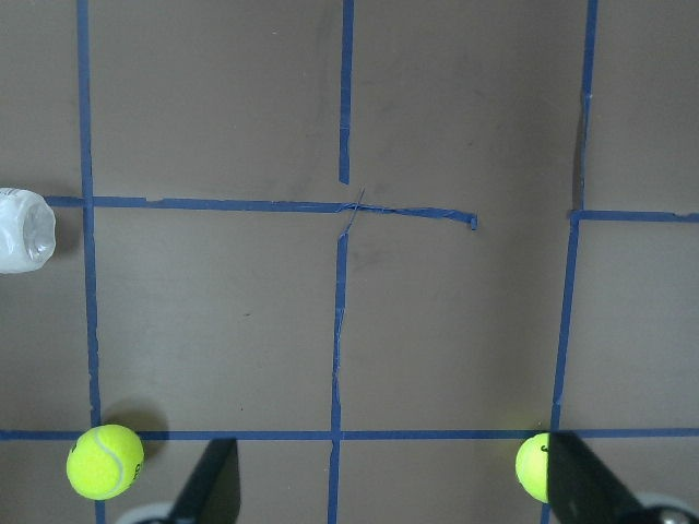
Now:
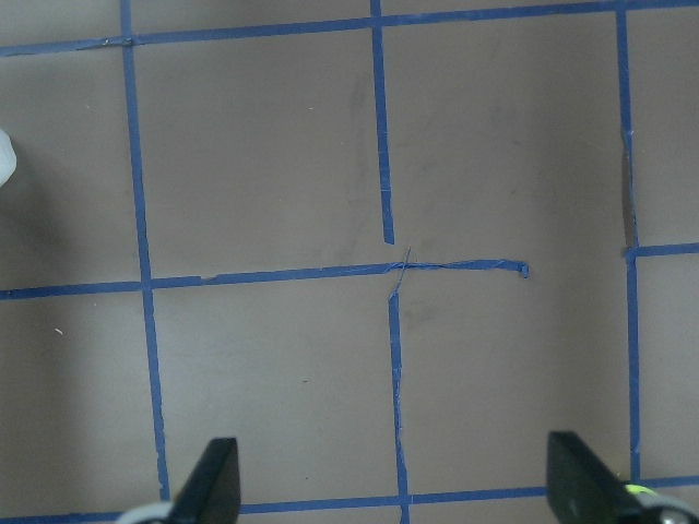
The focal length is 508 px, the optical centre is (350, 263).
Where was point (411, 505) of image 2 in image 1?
[342, 441]
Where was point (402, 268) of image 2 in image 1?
[354, 208]
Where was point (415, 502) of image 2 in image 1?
[346, 438]
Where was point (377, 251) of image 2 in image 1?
[331, 190]
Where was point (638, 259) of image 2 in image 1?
[582, 222]
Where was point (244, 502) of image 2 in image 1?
[177, 429]
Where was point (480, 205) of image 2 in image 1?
[437, 153]
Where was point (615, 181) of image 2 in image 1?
[569, 143]
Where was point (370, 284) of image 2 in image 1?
[321, 222]
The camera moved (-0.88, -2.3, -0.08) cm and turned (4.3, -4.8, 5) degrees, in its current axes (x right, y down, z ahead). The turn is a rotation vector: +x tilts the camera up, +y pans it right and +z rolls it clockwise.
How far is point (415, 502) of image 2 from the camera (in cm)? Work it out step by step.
Match in image 1: (346, 438)
Lens distortion: small
Corrected for the turn = (346, 438) rotated by (-4.3, 4.8, -5) degrees = (407, 480)
Shift in y = 480 - 502 = -22 px
Pixels from centre = 480 - 263 = 217 px
Depth = (focal length * move down - pixels from centre * move ahead) / shift = (508 * (-2.3) - 217 * (-0.08)) / (-22) = (-1168.4 - (-17.36)) / (-22) = -1151.04 / (-22) = 52.3 cm
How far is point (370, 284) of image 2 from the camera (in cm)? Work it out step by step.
Match in image 1: (321, 222)
Lens distortion: small
Corrected for the turn = (321, 222) rotated by (-4.3, 4.8, -5) degrees = (362, 261)
Shift in y = 261 - 284 = -23 px
Pixels from centre = 261 - 263 = -2 px
Depth = (focal length * move down - pixels from centre * move ahead) / shift = (508 * (-2.3) - (-2) * (-0.08)) / (-23) = (-1168.4 - 0.16) / (-23) = -1168.56 / (-23) = 50.8 cm
